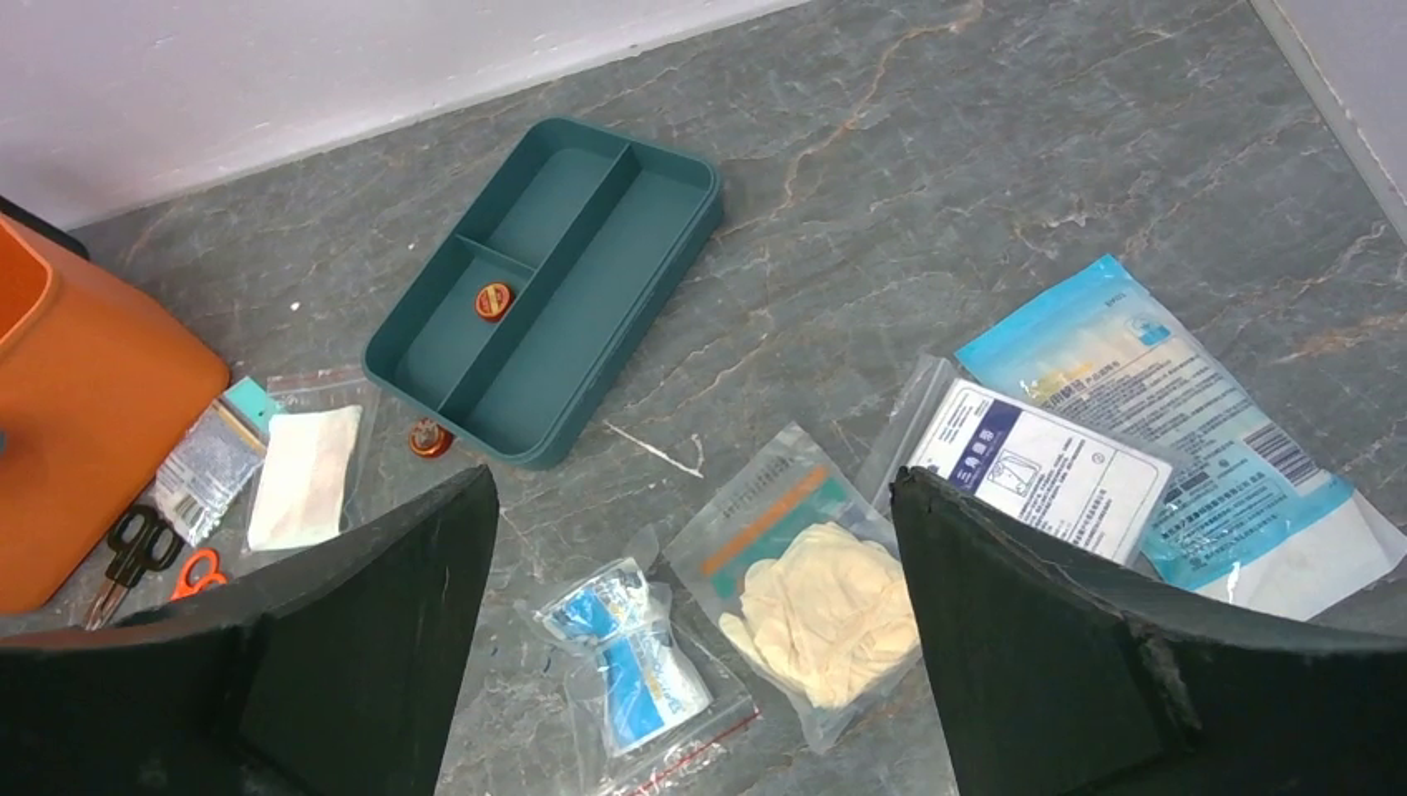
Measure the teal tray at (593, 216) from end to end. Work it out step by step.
True span ≈ 21.5 cm
Endpoints: (447, 428), (636, 142)
Span in the image = √((636 − 447)² + (428 − 142)²) = 343 px
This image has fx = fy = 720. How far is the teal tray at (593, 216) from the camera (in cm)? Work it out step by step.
Depth = focal length × true span ÷ span in the image = 720 × 21.5 ÷ 343 = 45.1 cm
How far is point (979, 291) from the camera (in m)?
0.380
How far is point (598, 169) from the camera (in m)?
0.483
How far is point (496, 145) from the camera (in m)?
0.527
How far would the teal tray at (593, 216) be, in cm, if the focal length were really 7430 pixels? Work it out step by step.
Depth = focal length × true span ÷ span in the image = 7430 × 21.5 ÷ 343 = 465.7 cm
